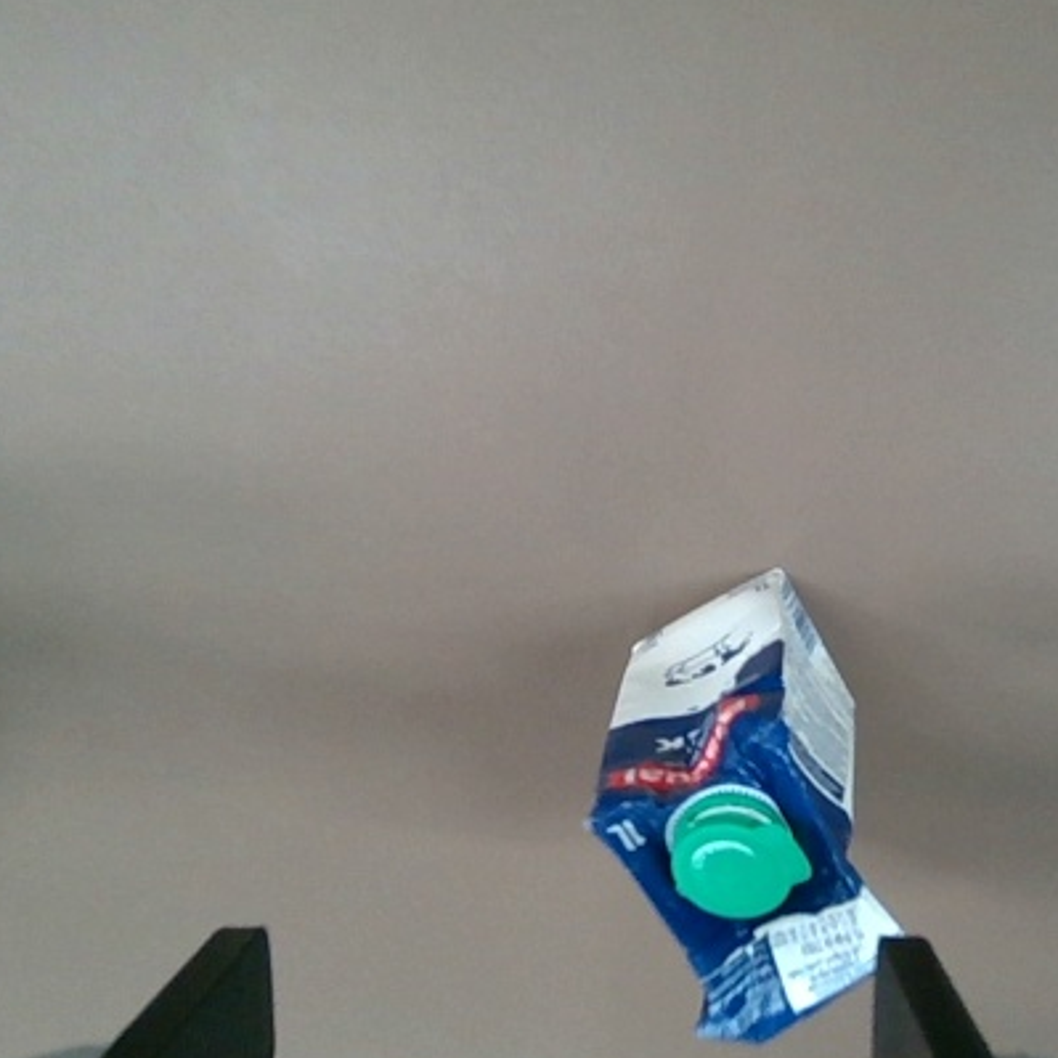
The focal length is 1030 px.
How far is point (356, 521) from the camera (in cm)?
45.8
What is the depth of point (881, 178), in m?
0.405
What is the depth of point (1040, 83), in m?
0.391
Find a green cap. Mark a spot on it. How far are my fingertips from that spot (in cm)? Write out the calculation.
Where the fingertips would meet: pixel (583, 961), depth ≈ 16.4 cm
Green cap: pixel (735, 855), depth ≈ 25.8 cm
Ahead = object depth - fingertip depth = 25.8 - 16.4 = 9.4 cm
Right of the fingertips ≈ 3.2 cm
Down from the fingertips ≈ 0.8 cm
Total distance = sqrt(ahead^2 + right^2 + down^2) = sqrt(9.4^2 + 3.2^2 + 0.8^2) = 10.0 cm
